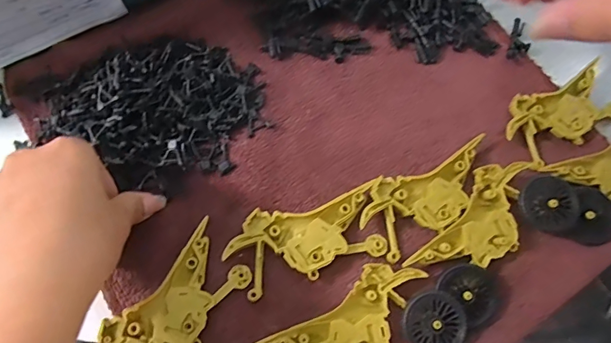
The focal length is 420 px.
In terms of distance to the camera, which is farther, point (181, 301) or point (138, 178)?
point (138, 178)

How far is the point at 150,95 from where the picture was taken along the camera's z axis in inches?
11.01

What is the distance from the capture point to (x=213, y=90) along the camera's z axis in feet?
0.978

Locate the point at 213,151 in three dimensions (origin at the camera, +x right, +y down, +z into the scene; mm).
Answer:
(-64, -14, 291)

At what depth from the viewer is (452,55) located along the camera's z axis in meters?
0.328

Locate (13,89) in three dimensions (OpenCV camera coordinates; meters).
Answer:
(-0.211, -0.059, 0.301)

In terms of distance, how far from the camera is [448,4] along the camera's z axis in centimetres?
33.0

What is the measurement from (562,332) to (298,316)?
829mm

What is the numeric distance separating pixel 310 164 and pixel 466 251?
0.117 metres

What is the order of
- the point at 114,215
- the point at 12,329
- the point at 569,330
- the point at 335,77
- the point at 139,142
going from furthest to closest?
the point at 569,330
the point at 335,77
the point at 139,142
the point at 114,215
the point at 12,329

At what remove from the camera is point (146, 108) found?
27.8 centimetres

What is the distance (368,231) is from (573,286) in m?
0.134

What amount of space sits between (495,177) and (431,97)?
78 millimetres

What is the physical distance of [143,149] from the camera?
27.9cm

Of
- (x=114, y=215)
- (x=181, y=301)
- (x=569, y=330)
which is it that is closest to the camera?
(x=114, y=215)

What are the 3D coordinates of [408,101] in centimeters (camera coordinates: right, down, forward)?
(7.7, -5.3, 31.3)

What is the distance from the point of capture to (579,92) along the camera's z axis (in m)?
0.319

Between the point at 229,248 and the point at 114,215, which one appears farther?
the point at 229,248

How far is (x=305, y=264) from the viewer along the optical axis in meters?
0.258

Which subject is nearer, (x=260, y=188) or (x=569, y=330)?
(x=260, y=188)

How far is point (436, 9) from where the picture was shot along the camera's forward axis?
1.078 feet

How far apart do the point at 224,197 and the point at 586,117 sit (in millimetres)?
267

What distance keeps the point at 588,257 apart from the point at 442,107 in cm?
13.8
